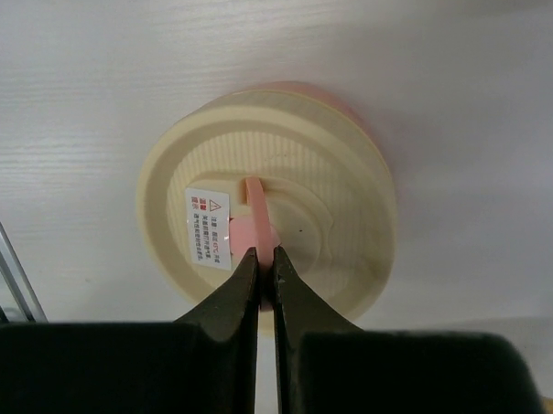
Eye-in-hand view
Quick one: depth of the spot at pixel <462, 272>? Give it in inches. 8.4 in
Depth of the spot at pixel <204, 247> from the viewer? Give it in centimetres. 15.9 cm
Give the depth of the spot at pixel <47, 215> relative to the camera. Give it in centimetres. 25.9 cm
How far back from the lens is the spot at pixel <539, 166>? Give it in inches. 7.0 in
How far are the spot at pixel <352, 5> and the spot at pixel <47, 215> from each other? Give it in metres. 0.244 m
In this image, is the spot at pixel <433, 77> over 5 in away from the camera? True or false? true
